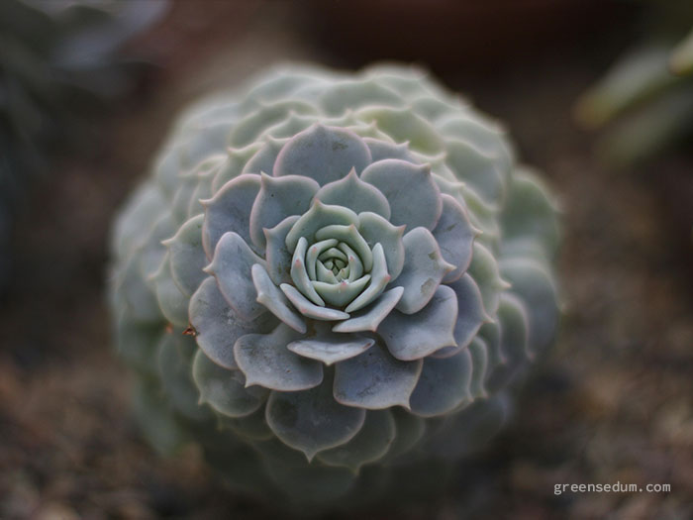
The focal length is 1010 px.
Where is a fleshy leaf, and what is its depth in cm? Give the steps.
Position in the image: (323, 155)
Opposite edges: (276, 159), (367, 149)
Size in pixels = sqrt((367 - 276)^2 + (159 - 149)^2) = 92 px
Physical size ≈ 2.6 cm
Distance from the camera = focal length * physical size / size in pixels = 1010 * 2.6 / 92 = 28.5 cm
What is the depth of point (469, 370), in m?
0.284
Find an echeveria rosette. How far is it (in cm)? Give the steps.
Position in the image: (333, 280)
Opposite edges: (139, 391), (531, 173)
Size in pixels = sqrt((531 - 139)^2 + (391 - 173)^2) = 449 px
Physical size ≈ 12.6 cm
Distance from the camera = focal length * physical size / size in pixels = 1010 * 12.6 / 449 = 28.3 cm
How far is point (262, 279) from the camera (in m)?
0.267
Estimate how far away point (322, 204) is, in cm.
27.2
